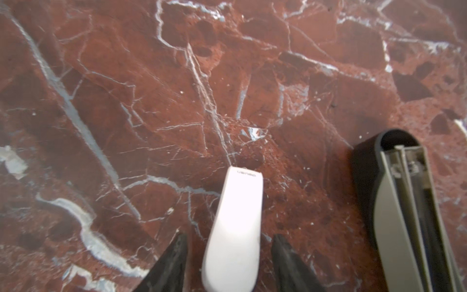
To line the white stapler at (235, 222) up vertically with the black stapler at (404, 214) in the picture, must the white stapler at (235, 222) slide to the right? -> yes
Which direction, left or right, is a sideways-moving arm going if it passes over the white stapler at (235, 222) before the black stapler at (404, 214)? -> right
